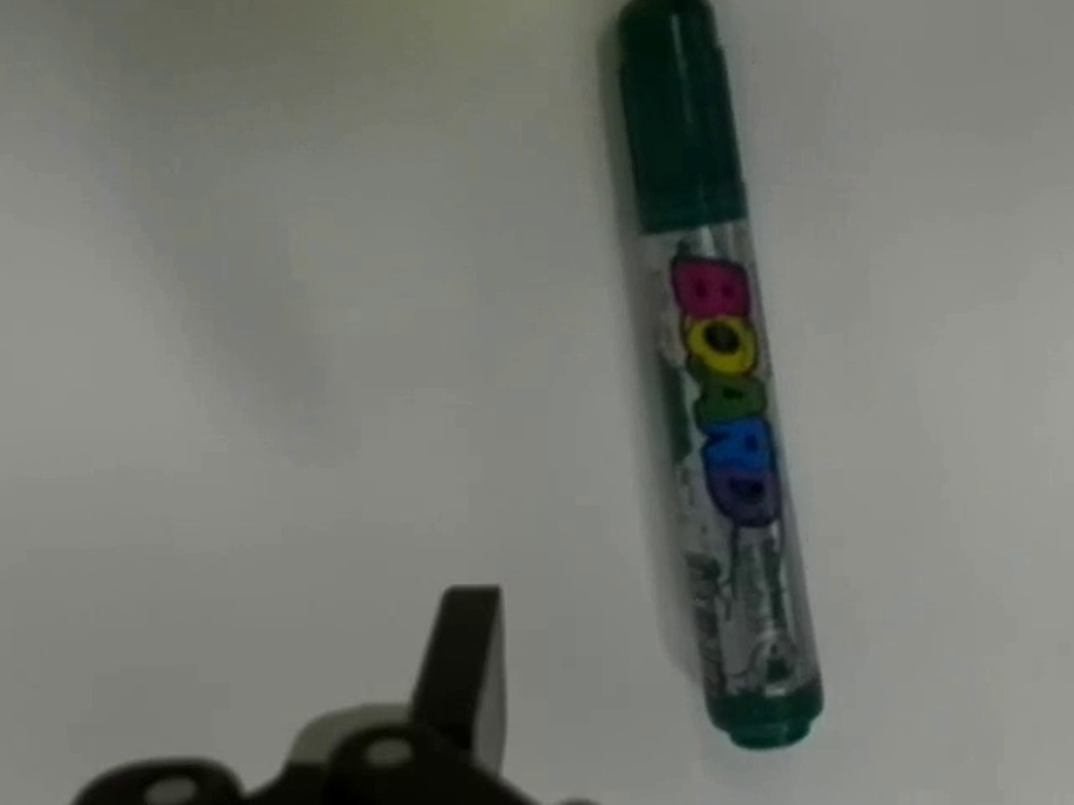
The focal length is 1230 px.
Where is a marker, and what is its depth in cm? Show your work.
Location: (762, 680)
Edges: (661, 378), (770, 361)
Size in pixels = √((770 - 661)² + (378 - 361)²) = 110 px
Real size ≈ 1.7 cm
Distance = focal length · real size / size in pixels = 1230 · 1.7 / 110 = 19.0 cm
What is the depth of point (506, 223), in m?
0.194
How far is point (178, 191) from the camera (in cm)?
18.9
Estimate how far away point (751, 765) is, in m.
0.218
